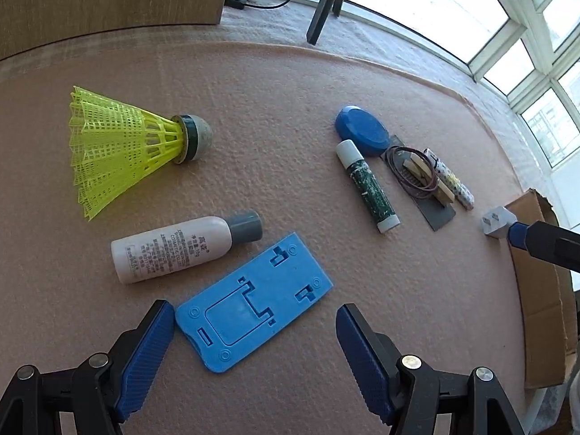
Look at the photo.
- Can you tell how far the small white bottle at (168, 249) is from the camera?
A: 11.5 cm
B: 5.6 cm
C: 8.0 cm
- A
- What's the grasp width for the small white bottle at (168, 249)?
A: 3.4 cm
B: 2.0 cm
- B
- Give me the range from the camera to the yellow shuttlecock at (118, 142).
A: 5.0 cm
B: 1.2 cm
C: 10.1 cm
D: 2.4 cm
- C
